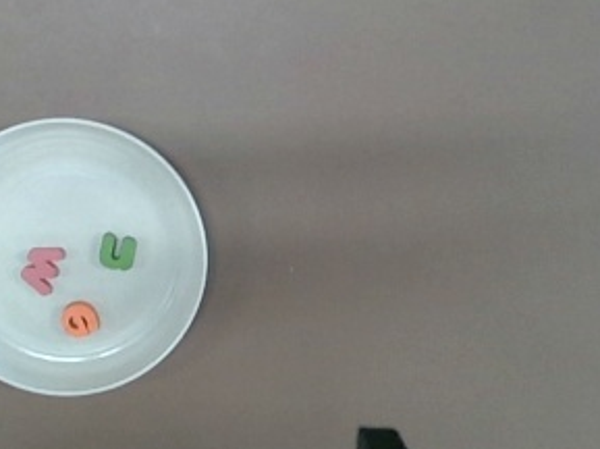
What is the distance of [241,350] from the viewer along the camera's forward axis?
60.2 cm

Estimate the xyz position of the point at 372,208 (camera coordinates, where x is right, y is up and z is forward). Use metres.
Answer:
(0.051, 0.012, 0.594)

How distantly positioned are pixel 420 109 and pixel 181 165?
17.4 centimetres

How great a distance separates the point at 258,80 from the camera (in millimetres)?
563

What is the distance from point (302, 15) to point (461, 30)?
0.372 feet

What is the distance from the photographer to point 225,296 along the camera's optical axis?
0.592 m

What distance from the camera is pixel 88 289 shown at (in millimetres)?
572

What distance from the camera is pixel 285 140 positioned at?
57.5cm

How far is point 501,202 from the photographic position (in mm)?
607

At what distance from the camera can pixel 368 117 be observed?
1.903 ft

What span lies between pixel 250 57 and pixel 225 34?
2.4 cm

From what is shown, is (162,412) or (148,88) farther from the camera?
(162,412)

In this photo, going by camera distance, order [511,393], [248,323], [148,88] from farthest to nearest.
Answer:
[511,393] > [248,323] > [148,88]

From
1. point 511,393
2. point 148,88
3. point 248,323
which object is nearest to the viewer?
point 148,88

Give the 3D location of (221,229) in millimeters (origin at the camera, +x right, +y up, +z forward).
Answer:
(-57, -3, 581)

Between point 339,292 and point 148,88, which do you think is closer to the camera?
point 148,88

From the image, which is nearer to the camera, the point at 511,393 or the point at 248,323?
the point at 248,323

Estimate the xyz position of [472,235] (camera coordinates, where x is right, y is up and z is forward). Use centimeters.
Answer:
(12.3, -0.7, 60.9)

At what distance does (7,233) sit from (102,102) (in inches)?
4.59

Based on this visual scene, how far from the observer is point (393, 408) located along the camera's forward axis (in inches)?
24.72

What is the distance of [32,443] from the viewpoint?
1.950 feet

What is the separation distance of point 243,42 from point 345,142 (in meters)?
0.101

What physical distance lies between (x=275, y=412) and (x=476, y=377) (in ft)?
0.497
